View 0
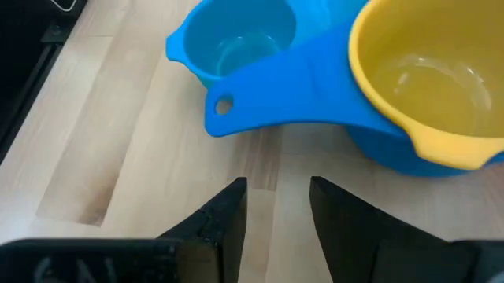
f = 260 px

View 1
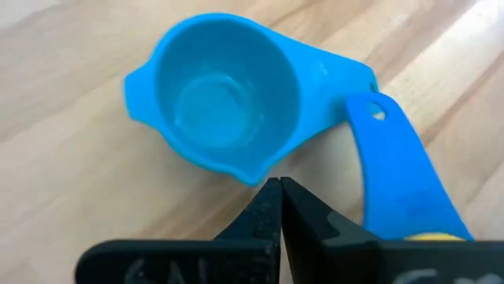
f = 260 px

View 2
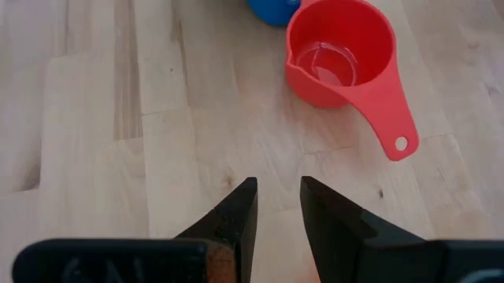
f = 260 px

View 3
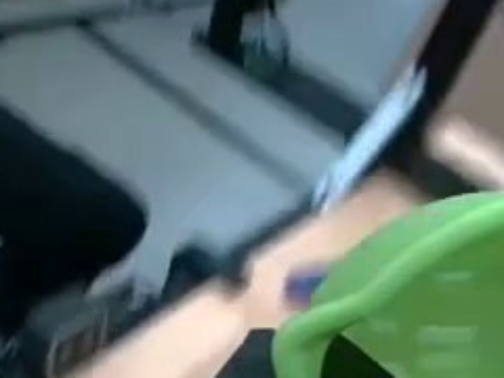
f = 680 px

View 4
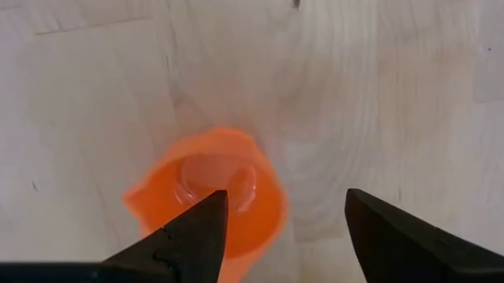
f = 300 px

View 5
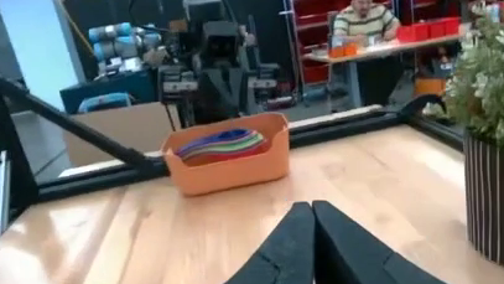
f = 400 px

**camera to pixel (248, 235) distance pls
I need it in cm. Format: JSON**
{"answer_cm": 48.8}

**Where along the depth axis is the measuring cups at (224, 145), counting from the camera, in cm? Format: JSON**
{"answer_cm": 62.3}

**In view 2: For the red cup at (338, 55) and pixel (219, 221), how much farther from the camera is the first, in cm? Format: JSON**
{"answer_cm": 17.6}

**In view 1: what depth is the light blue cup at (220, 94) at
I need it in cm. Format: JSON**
{"answer_cm": 12.4}

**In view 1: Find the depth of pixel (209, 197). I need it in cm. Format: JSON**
{"answer_cm": 12.9}

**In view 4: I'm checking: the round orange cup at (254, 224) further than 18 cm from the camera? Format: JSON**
{"answer": false}

